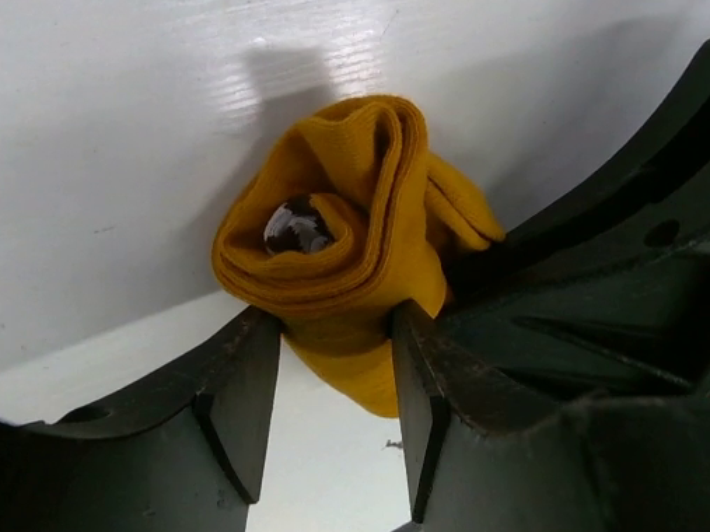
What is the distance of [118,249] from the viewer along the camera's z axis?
13.9 centimetres

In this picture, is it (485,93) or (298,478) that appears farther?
(298,478)

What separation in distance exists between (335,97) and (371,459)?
0.164m

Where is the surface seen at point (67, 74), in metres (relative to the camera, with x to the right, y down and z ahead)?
(-0.061, -0.040, 0.113)

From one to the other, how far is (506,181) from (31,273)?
149 millimetres

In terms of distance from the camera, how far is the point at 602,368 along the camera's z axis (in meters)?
0.163

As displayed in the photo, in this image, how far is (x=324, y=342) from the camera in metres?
0.146

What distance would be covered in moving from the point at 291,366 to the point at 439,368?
10.5cm

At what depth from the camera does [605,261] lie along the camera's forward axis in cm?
14.1

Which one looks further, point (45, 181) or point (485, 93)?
point (485, 93)

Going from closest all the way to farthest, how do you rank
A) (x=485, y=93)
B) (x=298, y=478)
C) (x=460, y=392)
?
(x=460, y=392), (x=485, y=93), (x=298, y=478)

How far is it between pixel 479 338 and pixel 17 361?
0.128 metres

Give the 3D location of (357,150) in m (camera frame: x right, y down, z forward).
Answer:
(0.001, -0.027, 0.128)

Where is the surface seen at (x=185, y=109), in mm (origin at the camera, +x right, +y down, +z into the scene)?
(-40, -37, 129)

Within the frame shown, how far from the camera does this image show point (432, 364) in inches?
3.73

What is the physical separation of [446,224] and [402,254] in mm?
29

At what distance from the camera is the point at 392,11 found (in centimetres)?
14.0

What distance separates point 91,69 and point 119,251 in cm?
4.6

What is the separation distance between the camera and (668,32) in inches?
7.58

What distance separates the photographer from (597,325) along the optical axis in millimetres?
158

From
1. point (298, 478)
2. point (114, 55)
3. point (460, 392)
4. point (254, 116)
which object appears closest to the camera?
point (460, 392)

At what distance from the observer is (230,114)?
134 millimetres

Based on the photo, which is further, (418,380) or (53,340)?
(53,340)
